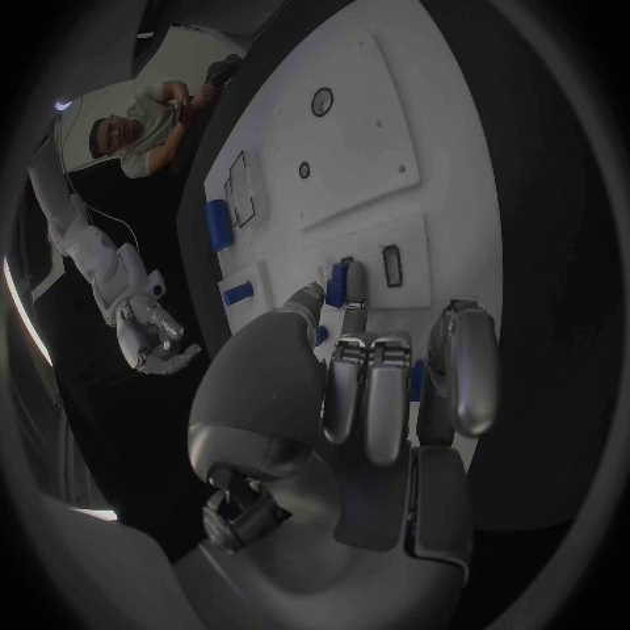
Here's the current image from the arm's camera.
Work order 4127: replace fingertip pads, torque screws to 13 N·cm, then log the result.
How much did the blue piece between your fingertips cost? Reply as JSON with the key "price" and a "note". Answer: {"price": null, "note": "I can't tell the price from a photo."}
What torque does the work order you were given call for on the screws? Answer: 13 N·cm
Is the point at (x=269, y=243) in front of the point at (x=463, y=280), as seen from the camera? Answer: nope
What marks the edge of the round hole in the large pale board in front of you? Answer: It has a dark outline around it.
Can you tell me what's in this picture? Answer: A grey robot hand reaches over a white table holding pale boards with holes and several blue pieces, while another robot arm and a person are visible off to the left.
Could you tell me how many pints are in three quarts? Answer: Six pints
please estimate depth for the peg @ (x=341, y=281) Answer: 0.128 metres
Which one is farther, camera-wise: the point at (x=257, y=129) or the point at (x=202, y=208)? Answer: the point at (x=202, y=208)
How far is the point at (x=415, y=267) from me, looking through this camera? Answer: 0.108 metres
